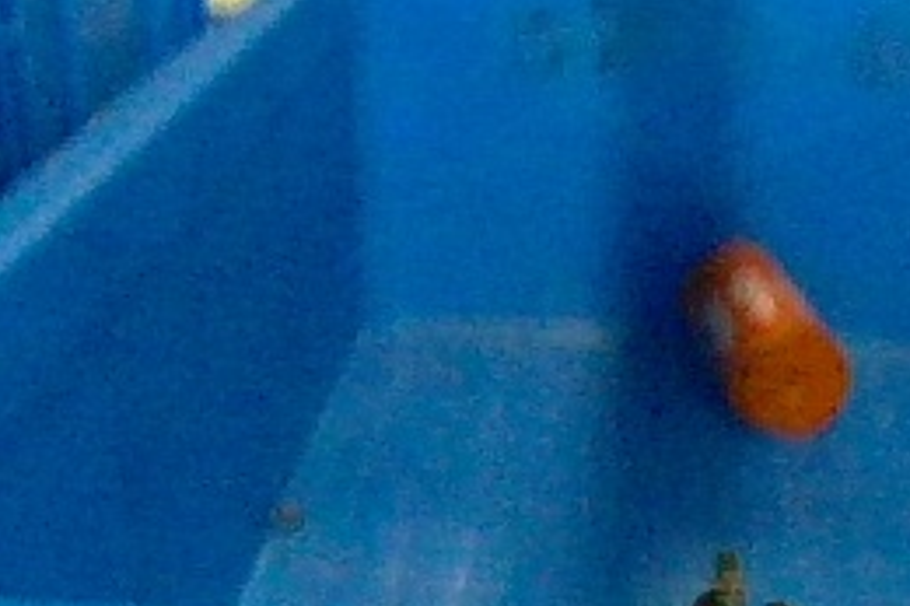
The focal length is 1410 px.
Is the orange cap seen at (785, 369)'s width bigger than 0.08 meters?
No
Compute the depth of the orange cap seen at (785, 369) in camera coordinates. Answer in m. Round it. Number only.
0.51
